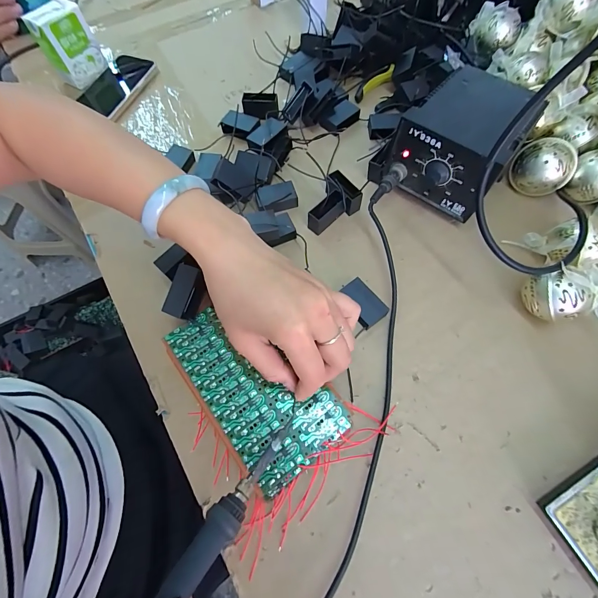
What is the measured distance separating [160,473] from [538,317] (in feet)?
1.496

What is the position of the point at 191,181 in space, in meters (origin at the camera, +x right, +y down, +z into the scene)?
(-0.080, -0.088, 0.235)

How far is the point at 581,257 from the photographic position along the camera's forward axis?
309mm

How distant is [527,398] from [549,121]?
32.6 centimetres

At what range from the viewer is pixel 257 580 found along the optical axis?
0.247 m

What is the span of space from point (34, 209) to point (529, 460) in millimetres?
1391

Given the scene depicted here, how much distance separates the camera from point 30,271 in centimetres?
123.7

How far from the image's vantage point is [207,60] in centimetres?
51.3

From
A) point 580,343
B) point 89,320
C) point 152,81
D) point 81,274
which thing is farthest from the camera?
point 81,274

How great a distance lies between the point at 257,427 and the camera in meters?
0.260

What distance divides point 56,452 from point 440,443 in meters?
0.356

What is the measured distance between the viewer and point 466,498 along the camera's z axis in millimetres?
266

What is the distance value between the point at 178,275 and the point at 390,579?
1.008 ft

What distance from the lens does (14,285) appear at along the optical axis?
1212mm

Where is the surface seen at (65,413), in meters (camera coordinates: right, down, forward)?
(-0.251, 0.123, 0.339)

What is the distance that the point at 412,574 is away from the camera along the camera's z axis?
24.8 cm

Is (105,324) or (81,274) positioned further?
(81,274)

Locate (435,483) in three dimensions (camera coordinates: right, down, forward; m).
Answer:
(0.117, 0.158, 0.272)

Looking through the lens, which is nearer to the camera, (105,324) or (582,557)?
(582,557)

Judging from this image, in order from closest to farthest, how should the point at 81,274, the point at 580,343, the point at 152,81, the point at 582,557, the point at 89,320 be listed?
the point at 582,557 → the point at 580,343 → the point at 152,81 → the point at 89,320 → the point at 81,274

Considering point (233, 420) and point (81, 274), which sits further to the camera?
point (81, 274)

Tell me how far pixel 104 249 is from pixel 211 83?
31.5cm

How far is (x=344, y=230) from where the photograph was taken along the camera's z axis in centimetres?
38.3
